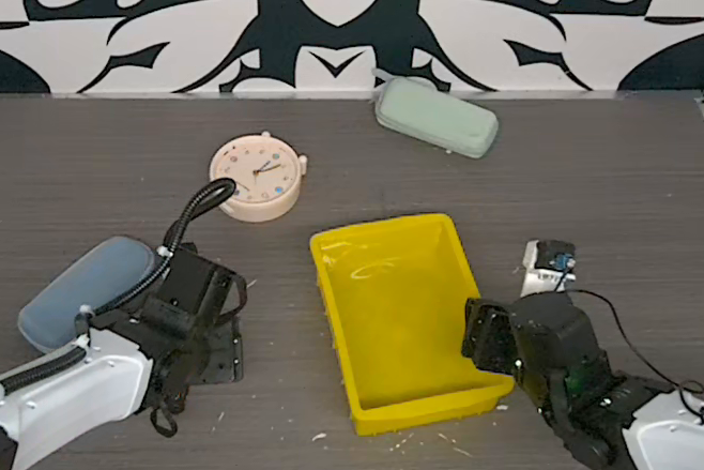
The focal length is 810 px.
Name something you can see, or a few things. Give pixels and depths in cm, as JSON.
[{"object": "green glasses case", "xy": [463, 129], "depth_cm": 116.8}]
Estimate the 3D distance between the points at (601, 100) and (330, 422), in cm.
68.0
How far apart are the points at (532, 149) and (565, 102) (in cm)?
10.3
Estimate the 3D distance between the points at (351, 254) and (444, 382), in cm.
19.7
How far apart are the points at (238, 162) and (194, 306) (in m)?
0.407
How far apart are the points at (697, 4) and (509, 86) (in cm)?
28.3
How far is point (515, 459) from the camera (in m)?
0.887
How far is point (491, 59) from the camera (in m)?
1.234
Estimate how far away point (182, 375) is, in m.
0.701
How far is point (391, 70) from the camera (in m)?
1.250
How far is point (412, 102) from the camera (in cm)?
120.9
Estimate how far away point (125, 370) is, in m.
0.619
